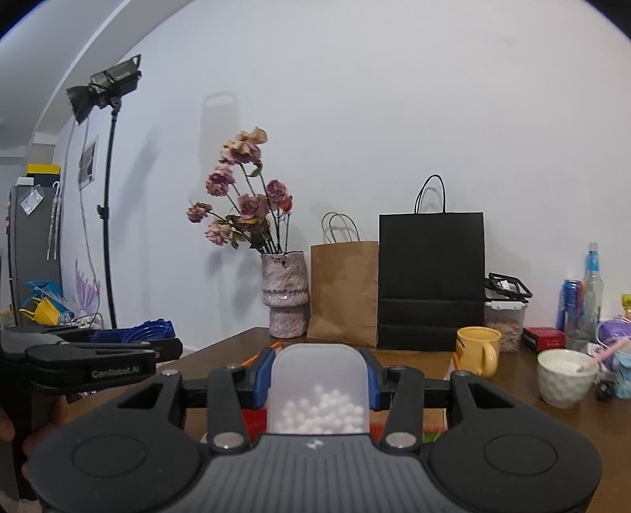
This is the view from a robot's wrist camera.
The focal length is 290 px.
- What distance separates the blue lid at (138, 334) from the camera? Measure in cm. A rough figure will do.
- 23 centimetres.
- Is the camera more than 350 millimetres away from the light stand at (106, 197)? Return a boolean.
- True
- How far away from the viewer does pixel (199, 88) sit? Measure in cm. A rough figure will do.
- 99 centimetres.
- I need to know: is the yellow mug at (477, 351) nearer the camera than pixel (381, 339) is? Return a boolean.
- True
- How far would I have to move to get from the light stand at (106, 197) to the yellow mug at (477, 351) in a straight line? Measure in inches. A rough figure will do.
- 46 inches.
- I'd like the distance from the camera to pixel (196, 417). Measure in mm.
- 388 millimetres.
